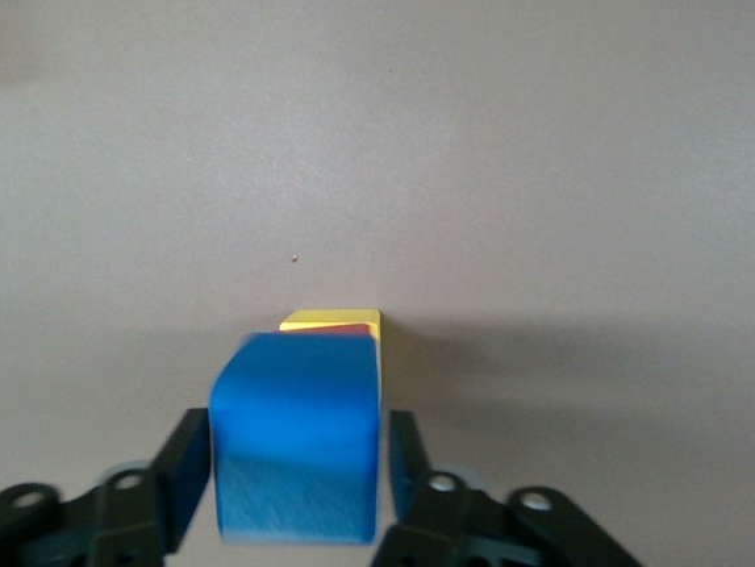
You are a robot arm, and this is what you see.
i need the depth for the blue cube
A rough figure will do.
About 14 cm from the camera.

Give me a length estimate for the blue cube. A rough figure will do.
It measures roughly 7 cm.

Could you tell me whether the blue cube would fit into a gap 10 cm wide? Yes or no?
Yes.

